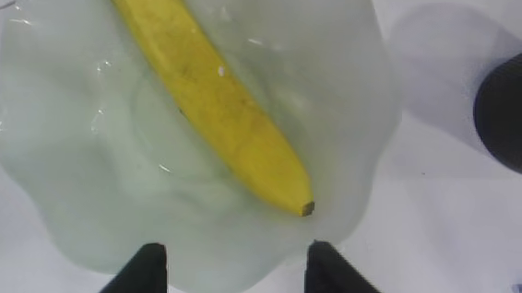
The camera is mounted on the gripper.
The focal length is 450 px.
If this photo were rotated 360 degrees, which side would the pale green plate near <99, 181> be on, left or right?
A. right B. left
B
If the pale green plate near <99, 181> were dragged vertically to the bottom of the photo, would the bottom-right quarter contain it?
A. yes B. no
B
